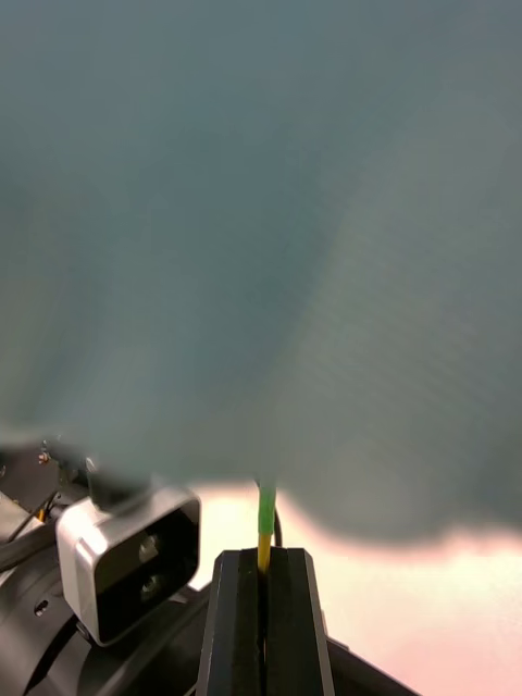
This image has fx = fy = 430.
Question: Range to pixel (472, 662)? Use cm.
Answer: Pixel (472, 662) has a depth from the camera of 29.7 cm.

Question: How far into the scene is pixel (22, 673), counting from the camera? Use cm.
Answer: The range from the camera to pixel (22, 673) is 16.6 cm.

Question: Along the viewing direction, how far away is pixel (311, 637)? Use cm.
Answer: Pixel (311, 637) sits 8.0 cm from the camera.

